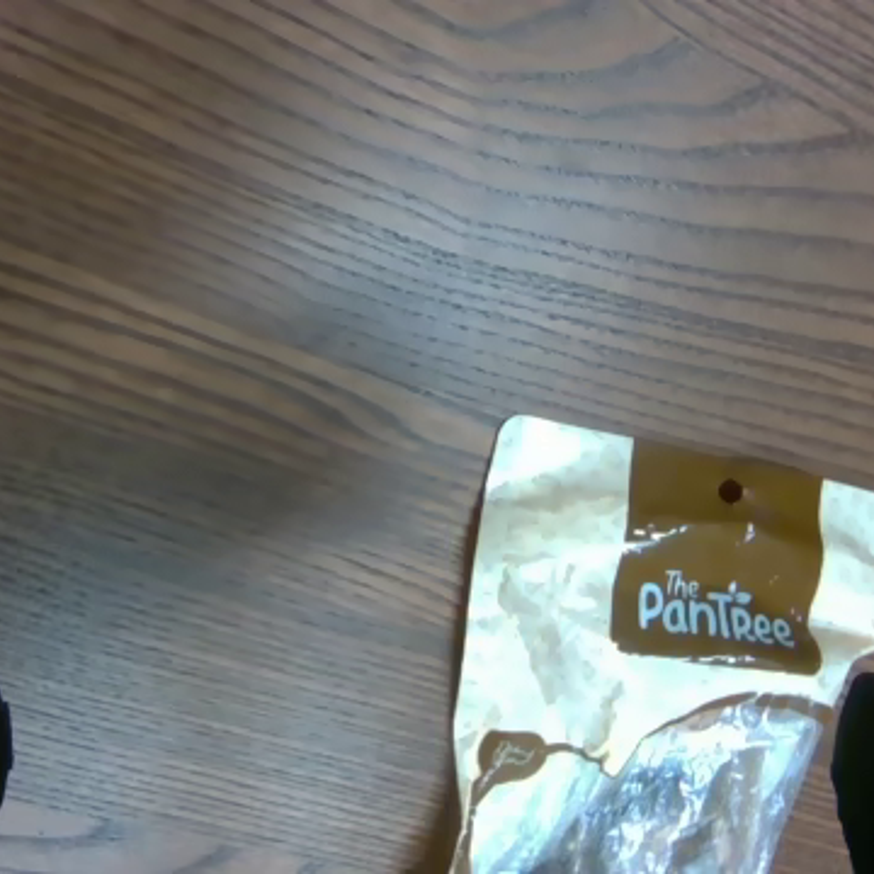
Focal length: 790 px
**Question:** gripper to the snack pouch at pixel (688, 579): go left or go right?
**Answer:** Right

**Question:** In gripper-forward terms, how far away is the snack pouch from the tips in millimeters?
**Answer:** 140 mm

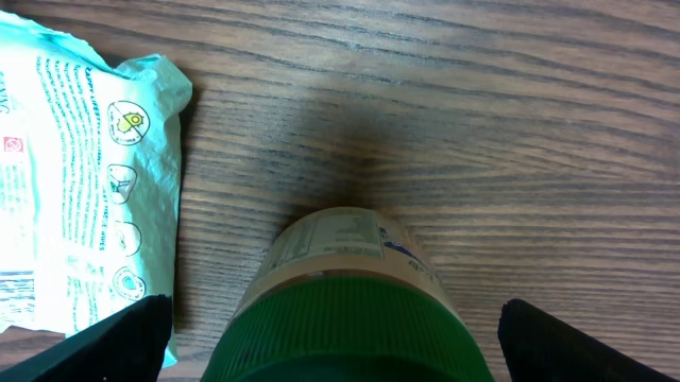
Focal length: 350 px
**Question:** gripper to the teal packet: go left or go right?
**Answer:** Left

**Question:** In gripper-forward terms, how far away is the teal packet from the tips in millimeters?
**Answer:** 29 mm

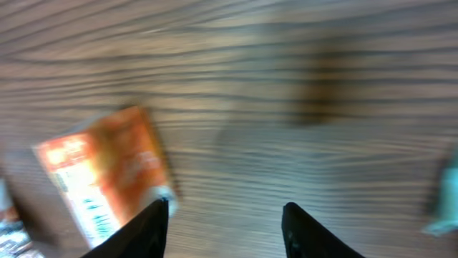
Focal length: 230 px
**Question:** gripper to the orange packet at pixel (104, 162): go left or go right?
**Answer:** Left

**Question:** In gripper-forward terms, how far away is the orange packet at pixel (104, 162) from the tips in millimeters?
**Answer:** 22 mm

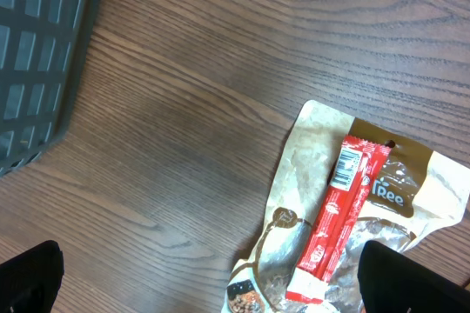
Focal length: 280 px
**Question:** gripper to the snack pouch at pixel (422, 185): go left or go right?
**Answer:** Right

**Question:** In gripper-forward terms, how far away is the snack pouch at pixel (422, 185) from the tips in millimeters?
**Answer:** 127 mm

